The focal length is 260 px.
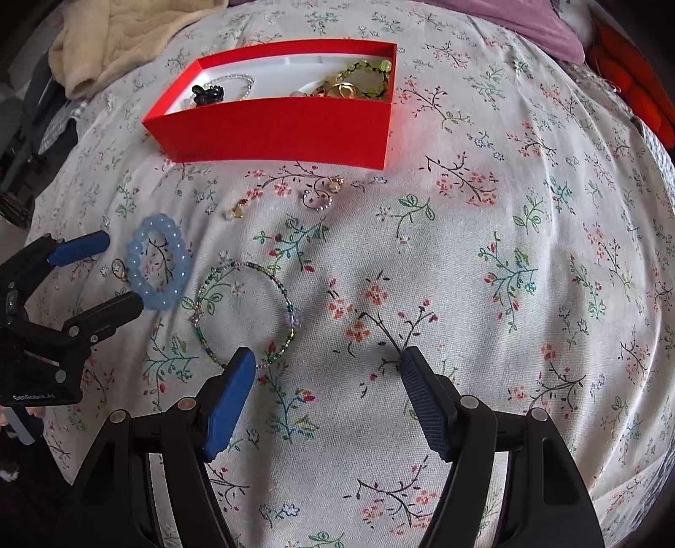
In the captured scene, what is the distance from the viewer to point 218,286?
142mm

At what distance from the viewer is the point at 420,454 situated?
10.4cm

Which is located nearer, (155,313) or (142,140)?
(155,313)

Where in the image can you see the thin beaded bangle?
(245, 314)

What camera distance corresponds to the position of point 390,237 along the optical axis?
0.14 meters

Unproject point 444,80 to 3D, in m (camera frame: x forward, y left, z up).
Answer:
(0.173, -0.110, 0.197)

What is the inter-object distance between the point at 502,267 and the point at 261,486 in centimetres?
18.3

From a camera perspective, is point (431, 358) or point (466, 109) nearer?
point (431, 358)

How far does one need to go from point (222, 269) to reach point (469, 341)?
0.473 feet

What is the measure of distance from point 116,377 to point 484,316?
239 millimetres

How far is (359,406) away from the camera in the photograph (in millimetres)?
115

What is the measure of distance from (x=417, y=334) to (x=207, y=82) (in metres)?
0.26

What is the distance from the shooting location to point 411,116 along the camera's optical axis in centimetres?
16.8

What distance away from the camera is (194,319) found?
139 mm

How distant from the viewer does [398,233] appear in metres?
0.14

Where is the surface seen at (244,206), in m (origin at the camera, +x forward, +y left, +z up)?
(0.155, 0.055, 0.050)

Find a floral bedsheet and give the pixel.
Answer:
[485, 261]

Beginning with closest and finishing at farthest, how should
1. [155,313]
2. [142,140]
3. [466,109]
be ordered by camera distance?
1. [155,313]
2. [466,109]
3. [142,140]

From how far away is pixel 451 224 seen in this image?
0.442ft
